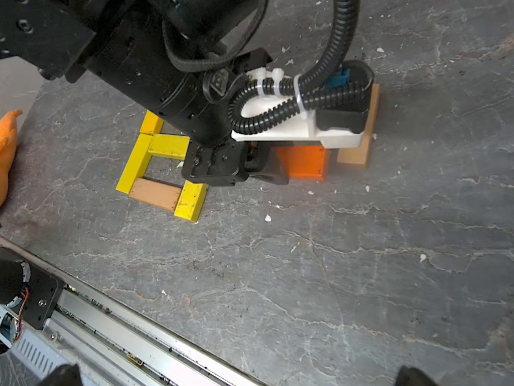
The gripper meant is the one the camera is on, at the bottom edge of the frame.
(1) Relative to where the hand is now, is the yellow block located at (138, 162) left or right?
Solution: Easy: left.
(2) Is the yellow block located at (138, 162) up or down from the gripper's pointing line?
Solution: It's down in the gripper's frame.
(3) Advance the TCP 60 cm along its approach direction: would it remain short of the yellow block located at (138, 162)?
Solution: No
